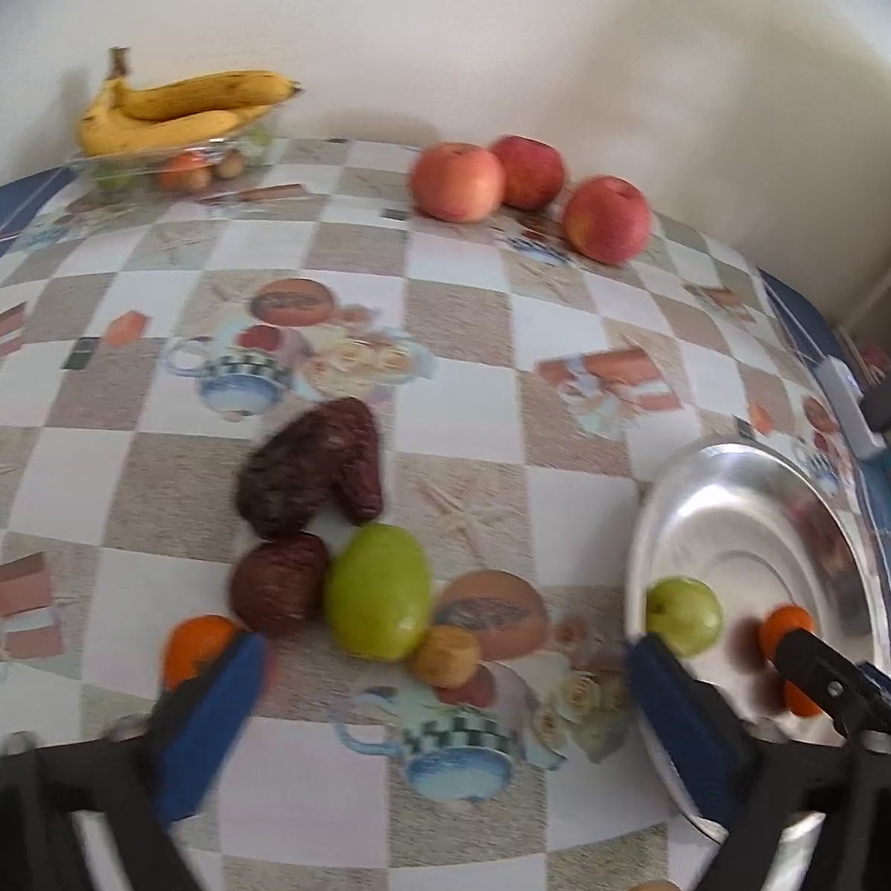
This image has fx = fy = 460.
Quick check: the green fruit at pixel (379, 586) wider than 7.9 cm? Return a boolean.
false

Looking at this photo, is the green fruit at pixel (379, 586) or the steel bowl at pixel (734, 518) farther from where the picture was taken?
the steel bowl

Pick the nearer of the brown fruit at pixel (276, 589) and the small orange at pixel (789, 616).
the brown fruit

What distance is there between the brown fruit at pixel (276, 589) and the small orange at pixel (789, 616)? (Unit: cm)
24.8 cm

